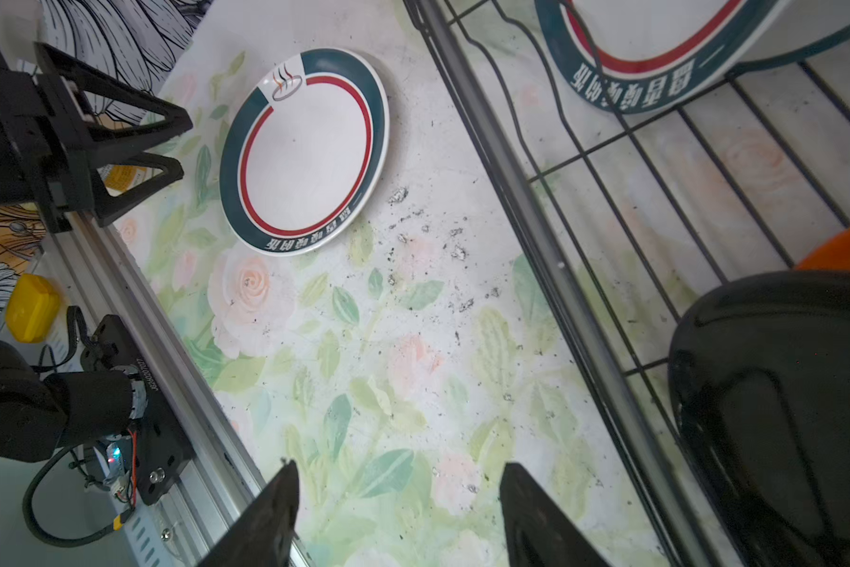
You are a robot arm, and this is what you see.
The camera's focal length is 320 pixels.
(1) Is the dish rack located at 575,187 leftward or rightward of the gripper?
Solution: It's right for the dish rack located at 575,187.
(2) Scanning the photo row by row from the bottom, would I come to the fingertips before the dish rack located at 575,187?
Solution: Yes.
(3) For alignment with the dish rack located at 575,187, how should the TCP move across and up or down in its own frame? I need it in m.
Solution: Move the gripper 0.119 metres right and 0.055 metres up.
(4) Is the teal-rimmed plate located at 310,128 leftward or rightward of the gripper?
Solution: It's left for the teal-rimmed plate located at 310,128.
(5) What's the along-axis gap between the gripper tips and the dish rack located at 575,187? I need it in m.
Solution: Around 0.158 metres to go.
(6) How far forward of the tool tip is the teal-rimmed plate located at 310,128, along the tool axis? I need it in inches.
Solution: Around 10.7 inches to go.
